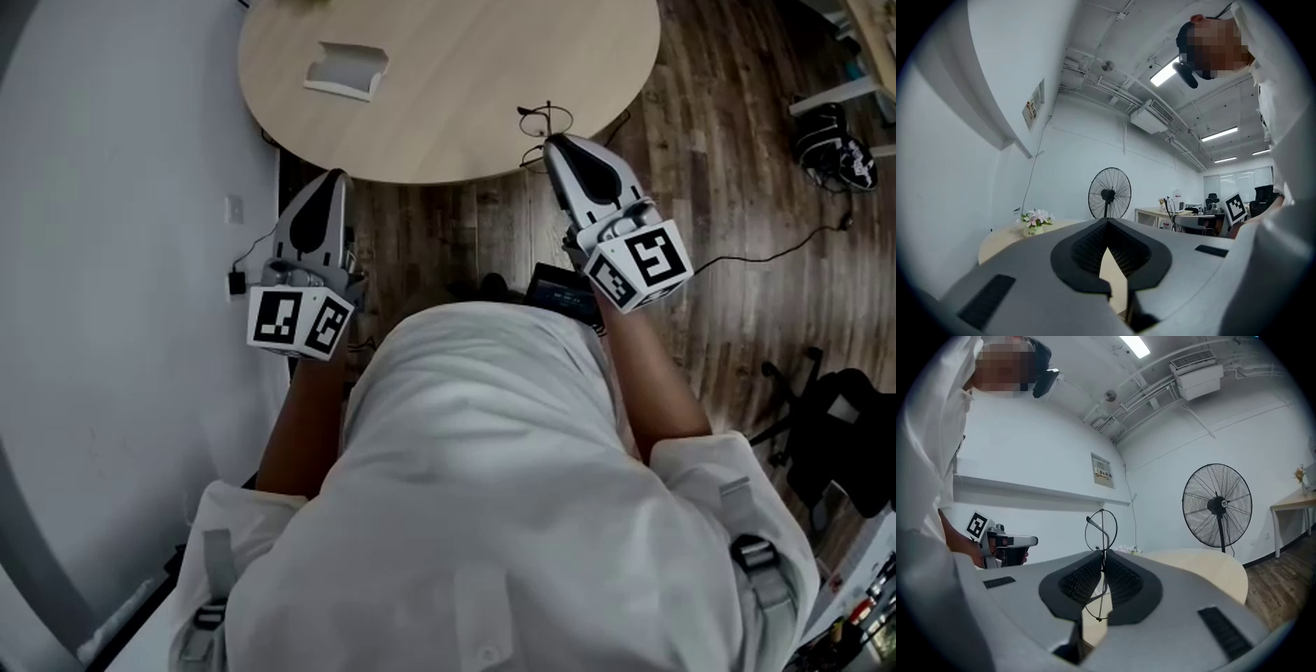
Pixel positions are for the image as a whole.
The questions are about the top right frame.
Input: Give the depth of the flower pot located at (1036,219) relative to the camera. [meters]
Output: ~0.450 meters.
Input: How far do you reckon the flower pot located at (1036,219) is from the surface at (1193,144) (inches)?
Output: ~225.3 inches.
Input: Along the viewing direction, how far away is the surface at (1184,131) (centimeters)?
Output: ~307.2 centimeters.
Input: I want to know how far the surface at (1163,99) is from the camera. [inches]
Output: ~82.4 inches.
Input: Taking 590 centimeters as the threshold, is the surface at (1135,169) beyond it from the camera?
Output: No.
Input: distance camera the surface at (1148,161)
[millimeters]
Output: ~2759 millimeters.
